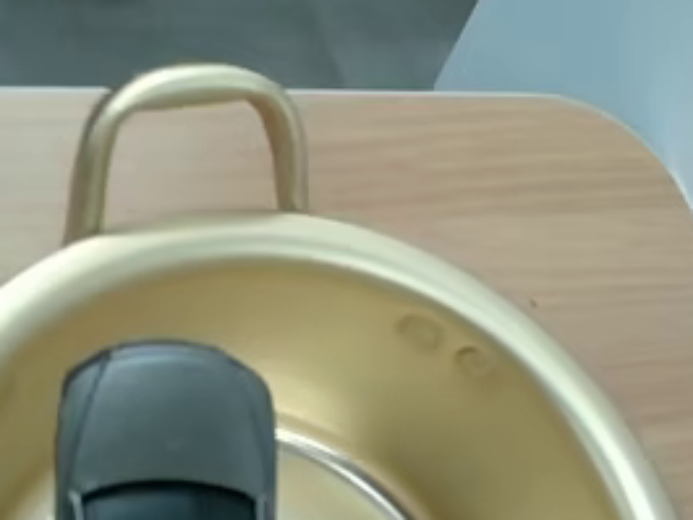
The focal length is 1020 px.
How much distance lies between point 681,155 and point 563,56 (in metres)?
0.086

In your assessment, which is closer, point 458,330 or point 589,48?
point 458,330

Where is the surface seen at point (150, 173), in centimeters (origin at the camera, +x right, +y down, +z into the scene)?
(-6.1, -2.6, 31.5)

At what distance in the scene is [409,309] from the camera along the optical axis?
0.724 feet

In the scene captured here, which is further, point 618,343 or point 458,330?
point 618,343

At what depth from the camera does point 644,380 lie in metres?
0.332

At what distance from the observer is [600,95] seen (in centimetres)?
43.9

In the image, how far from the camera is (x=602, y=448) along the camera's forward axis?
0.214 meters

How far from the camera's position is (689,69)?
1.287 ft

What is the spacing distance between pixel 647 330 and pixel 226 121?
0.156 meters

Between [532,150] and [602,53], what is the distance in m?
0.083

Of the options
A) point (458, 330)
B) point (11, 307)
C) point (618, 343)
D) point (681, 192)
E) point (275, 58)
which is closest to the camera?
point (11, 307)

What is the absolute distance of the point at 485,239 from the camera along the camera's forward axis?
344 mm

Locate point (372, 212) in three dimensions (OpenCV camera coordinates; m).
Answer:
(0.008, -0.015, 0.334)

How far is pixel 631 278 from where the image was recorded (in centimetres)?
35.7

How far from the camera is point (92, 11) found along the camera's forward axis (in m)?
1.419

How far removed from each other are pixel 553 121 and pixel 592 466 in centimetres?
20.5
